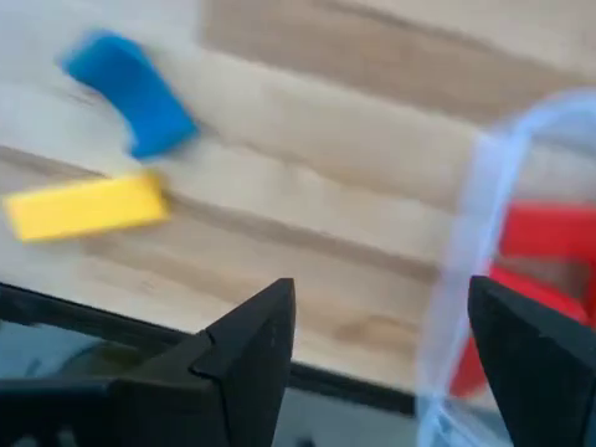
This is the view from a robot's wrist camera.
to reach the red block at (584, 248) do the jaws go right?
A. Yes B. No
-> A
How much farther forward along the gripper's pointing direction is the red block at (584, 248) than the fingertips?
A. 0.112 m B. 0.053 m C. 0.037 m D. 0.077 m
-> A
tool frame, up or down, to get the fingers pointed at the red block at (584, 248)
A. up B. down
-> B
